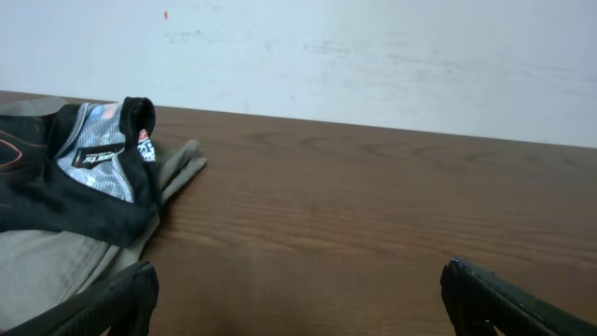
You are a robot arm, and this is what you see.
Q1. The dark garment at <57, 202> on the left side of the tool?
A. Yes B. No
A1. A. Yes

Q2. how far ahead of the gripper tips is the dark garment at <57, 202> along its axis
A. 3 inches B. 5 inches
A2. B. 5 inches

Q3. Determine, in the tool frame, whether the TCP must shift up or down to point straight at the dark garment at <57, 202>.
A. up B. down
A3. B. down

